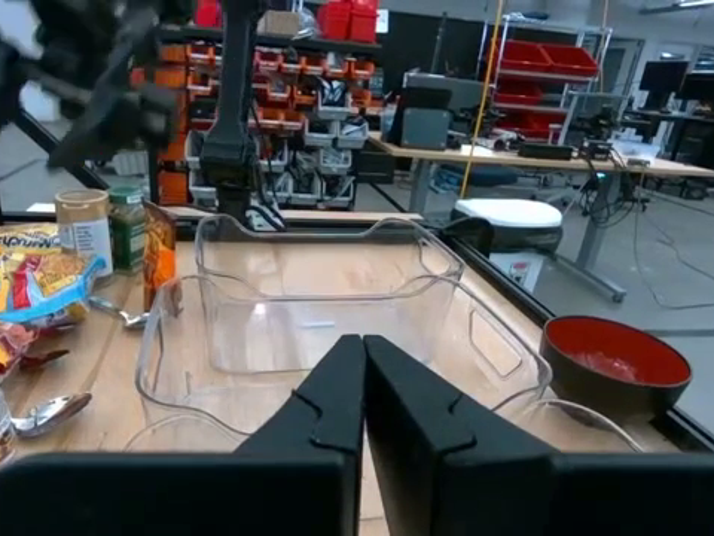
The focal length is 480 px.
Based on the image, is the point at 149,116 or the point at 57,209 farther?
the point at 57,209

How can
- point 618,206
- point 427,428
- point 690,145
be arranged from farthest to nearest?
point 690,145
point 618,206
point 427,428

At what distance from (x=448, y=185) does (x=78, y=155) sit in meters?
3.238

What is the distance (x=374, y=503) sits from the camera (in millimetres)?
326

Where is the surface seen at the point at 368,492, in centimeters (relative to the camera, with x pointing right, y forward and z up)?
(0.7, 33.5, -15.6)

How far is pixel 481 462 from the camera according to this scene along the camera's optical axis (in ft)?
0.175

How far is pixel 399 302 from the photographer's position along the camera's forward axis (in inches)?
18.27

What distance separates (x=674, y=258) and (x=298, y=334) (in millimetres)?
3979

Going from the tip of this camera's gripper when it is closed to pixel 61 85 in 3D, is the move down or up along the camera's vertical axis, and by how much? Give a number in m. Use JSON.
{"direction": "up", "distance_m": 0.166}

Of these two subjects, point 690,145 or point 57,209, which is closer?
point 57,209

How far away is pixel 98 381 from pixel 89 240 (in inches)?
8.01

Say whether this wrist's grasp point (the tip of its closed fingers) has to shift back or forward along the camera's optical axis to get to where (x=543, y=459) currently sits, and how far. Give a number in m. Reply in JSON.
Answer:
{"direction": "back", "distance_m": 0.071}

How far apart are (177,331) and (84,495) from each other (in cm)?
49.3

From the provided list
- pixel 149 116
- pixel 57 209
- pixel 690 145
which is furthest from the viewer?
pixel 690 145

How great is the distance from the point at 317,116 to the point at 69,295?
195.9cm

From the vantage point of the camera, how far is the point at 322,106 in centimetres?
223.0

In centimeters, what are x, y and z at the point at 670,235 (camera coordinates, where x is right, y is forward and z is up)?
(256.4, 418.5, 26.3)

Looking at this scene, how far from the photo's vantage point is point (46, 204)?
796mm

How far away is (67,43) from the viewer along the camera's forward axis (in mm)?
357

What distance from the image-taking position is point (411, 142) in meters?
2.379

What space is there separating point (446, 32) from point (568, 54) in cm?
128.7

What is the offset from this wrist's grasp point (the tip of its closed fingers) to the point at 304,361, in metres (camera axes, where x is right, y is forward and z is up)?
(-0.054, 0.364, -0.073)

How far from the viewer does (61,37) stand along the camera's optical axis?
356 mm

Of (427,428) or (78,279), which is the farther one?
(78,279)

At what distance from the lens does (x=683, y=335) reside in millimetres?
2583

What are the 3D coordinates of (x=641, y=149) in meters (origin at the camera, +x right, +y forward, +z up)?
(1.680, 3.004, 0.702)

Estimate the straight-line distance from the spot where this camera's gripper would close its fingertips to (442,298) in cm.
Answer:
37.4
